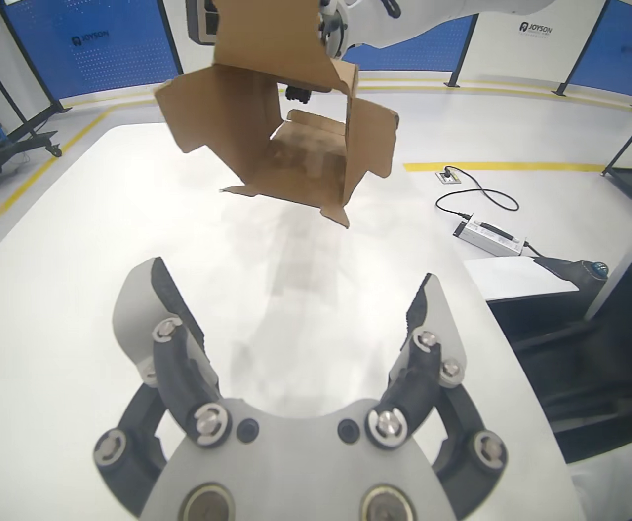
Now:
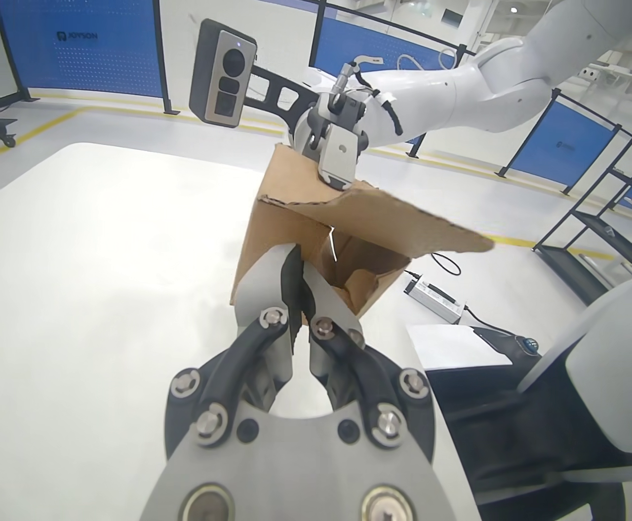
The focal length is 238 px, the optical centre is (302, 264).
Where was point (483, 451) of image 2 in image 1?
[549, 379]
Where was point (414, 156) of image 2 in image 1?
[454, 85]
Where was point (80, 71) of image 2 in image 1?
[100, 72]
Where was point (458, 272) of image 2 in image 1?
[516, 207]
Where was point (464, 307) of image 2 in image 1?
[524, 243]
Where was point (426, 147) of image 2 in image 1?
[468, 73]
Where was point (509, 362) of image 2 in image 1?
[576, 288]
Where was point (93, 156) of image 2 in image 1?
[133, 134]
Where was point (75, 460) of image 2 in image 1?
hidden
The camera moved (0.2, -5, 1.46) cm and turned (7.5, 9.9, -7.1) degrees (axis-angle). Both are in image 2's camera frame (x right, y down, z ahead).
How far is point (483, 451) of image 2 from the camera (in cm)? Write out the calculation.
In image 1: (549, 379)
Lens distortion: too large to triangulate
Estimated depth: about 49.8 cm
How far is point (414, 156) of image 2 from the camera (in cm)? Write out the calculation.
In image 1: (454, 85)
Lens distortion: too large to triangulate
Estimated depth: about 295.8 cm
